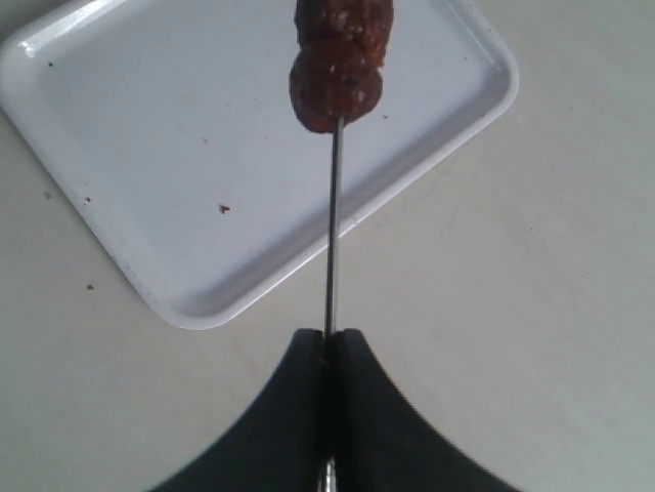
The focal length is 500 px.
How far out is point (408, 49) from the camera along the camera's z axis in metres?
0.318

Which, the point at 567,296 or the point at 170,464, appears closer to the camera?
the point at 170,464

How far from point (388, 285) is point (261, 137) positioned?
114 mm

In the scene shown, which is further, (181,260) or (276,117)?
(276,117)

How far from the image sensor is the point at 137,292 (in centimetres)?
27.4

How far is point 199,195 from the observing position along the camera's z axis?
286 mm

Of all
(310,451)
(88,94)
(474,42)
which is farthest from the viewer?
(474,42)

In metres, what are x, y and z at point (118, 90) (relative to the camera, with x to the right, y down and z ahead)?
(-0.118, -0.078, 0.290)

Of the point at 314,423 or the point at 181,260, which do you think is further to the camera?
the point at 181,260

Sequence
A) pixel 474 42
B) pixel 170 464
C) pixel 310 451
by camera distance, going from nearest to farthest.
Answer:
1. pixel 310 451
2. pixel 170 464
3. pixel 474 42

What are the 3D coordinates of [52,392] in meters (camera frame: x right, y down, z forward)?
(-0.140, 0.084, 0.261)

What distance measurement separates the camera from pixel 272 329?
0.279m

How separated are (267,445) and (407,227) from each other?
237mm

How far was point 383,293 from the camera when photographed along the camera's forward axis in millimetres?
291

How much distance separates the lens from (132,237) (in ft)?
0.911

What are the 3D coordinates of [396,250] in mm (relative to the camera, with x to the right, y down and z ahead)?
(42, 14, 296)

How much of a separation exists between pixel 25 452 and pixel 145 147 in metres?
0.169

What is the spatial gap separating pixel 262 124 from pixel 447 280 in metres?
0.142

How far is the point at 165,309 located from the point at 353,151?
0.140 metres

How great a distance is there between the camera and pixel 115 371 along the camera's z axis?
0.266 m

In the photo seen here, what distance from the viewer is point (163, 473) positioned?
10.29 inches

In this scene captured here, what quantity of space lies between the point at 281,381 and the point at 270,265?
0.196 meters

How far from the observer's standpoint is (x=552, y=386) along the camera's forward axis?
294 millimetres
